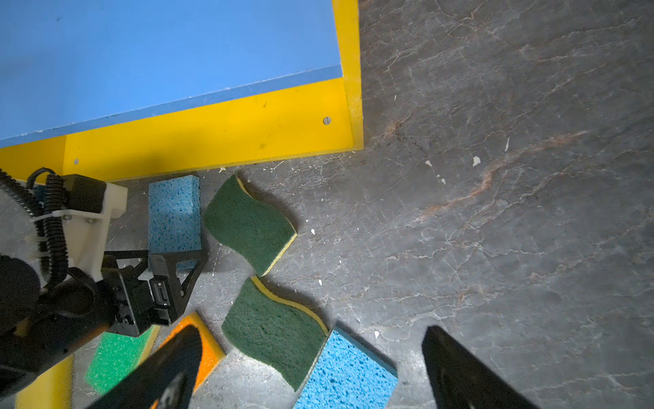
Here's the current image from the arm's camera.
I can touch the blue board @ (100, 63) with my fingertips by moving 7.1 inches to the left, 4.0 inches up and 6.7 inches forward.
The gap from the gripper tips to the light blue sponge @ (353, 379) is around 7.5 inches.
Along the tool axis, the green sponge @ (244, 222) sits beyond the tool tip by 7.0 inches.
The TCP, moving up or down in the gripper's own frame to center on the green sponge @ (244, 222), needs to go 2.2 inches down.
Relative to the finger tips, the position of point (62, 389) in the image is lower.
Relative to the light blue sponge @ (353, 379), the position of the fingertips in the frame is higher.
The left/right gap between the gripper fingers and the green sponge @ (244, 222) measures 3.1 inches to the left.
